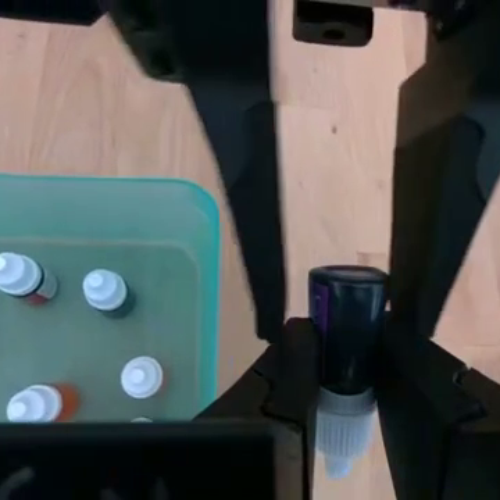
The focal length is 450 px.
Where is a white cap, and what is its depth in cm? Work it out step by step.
Pixel: (140, 374)
Opposite edges: (121, 377), (161, 377)
Span in the image = 161 − 121 = 40 px
Real span ≈ 1.7 cm
Distance from the camera = focal length × real span / span in the image = 450 × 1.7 / 40 = 19.1 cm
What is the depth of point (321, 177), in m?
0.277
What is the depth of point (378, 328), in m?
0.091
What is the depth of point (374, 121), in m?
0.296
